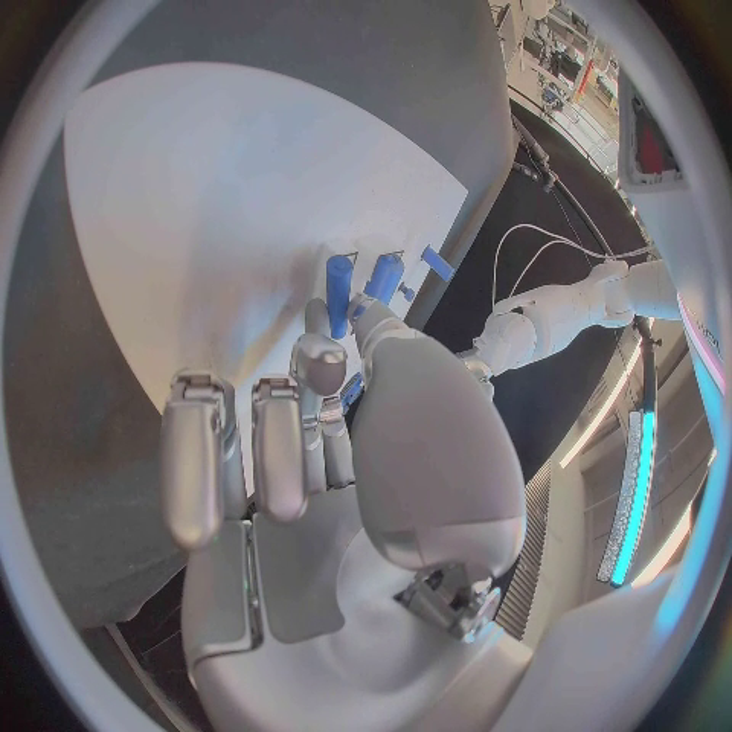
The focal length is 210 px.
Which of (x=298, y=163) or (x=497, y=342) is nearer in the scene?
(x=298, y=163)

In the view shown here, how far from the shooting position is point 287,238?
0.091 meters

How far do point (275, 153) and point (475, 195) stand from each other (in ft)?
1.259

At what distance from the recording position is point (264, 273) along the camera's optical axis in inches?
3.68

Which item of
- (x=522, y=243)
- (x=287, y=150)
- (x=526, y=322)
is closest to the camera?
(x=287, y=150)

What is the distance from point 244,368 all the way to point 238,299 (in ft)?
0.149

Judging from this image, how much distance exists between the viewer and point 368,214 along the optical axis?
0.125 metres

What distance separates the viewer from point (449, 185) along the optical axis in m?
0.188

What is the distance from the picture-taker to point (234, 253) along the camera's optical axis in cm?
7.4

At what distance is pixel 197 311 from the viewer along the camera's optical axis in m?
0.074

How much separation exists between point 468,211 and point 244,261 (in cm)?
41.0

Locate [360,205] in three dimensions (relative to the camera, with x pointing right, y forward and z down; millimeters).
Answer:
(2, 115, -81)

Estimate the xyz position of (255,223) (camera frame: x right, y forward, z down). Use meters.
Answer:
(-0.044, 0.073, -0.049)

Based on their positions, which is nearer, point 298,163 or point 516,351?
point 298,163

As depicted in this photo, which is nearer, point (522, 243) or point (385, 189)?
point (385, 189)

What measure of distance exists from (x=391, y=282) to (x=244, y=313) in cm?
10.3

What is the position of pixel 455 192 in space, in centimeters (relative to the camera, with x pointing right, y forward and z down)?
(12.6, 21.4, -18.0)

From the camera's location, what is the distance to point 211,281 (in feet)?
0.236

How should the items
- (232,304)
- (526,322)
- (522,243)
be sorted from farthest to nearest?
(522,243), (526,322), (232,304)

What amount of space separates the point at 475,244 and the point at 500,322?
390 mm

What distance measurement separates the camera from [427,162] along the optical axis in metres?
0.136

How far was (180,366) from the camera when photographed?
0.080 metres
